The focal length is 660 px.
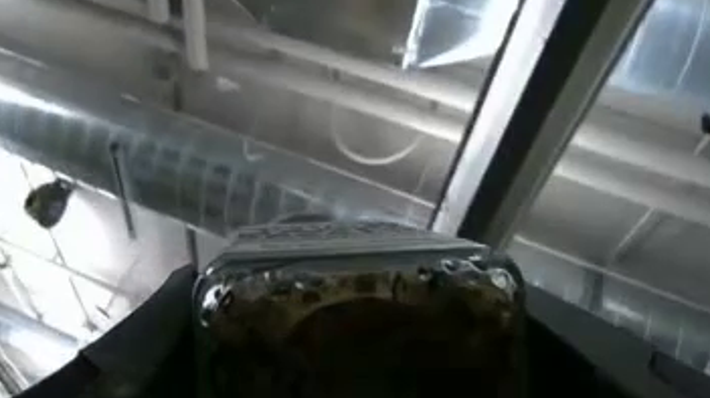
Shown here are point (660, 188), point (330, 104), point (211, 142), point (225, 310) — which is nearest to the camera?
point (225, 310)

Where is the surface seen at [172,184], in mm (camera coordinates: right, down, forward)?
(-616, -48, 2160)

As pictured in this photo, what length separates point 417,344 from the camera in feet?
0.27

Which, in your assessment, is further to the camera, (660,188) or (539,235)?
(539,235)

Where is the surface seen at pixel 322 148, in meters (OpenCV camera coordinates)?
(-0.106, -0.159, 2.054)

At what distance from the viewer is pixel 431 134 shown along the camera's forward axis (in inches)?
72.85

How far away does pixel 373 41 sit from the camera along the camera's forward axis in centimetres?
145.8

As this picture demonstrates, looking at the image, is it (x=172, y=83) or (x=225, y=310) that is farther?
(x=172, y=83)

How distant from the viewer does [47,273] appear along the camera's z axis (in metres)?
3.27

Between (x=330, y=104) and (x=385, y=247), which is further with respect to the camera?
(x=330, y=104)

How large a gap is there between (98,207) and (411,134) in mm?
1531

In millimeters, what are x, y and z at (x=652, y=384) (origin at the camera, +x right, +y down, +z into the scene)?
(30, 19, 69)

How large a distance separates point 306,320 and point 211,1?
5.924 feet

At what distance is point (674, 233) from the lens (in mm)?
1892

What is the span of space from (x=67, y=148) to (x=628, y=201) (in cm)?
178.5

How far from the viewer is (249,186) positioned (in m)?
2.12

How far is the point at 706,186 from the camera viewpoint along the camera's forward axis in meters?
1.61

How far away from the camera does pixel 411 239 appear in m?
0.09

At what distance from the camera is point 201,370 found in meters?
0.08

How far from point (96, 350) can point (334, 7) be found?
141.1cm

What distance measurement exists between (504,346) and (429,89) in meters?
1.71

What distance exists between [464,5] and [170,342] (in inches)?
53.42

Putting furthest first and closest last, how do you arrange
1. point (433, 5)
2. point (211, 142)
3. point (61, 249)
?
point (61, 249)
point (211, 142)
point (433, 5)
